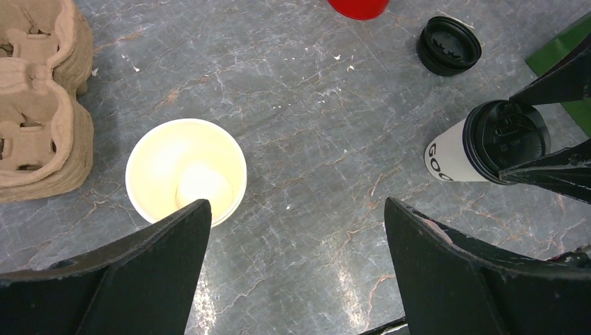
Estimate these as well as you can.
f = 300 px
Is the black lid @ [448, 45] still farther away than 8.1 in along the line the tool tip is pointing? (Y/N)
Y
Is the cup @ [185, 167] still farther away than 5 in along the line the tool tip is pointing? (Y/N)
N
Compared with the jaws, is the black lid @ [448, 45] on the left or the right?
Right, as far as I can tell.
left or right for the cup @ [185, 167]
left
